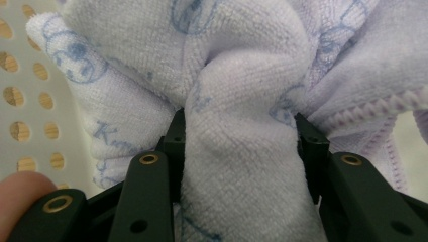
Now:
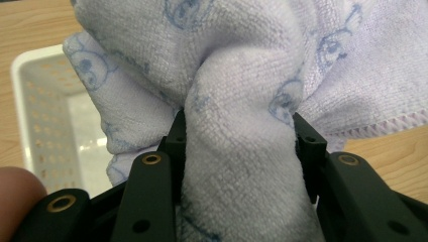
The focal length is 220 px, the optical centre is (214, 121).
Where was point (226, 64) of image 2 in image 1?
moved
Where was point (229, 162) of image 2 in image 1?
moved
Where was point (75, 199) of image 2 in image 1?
on the gripper
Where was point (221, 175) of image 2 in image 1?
moved
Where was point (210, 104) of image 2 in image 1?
moved
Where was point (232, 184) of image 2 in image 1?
moved
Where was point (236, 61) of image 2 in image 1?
moved
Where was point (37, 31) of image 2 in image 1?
out of view
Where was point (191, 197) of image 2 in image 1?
moved
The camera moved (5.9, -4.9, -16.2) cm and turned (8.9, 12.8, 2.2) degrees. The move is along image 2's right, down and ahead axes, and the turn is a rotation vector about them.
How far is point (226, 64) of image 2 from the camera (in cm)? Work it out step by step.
In image 1: it moved, so can't triangulate
Depth by eye: about 7.4 cm
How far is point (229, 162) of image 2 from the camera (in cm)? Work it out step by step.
In image 1: it moved, so can't triangulate
Depth by eye: about 6.7 cm
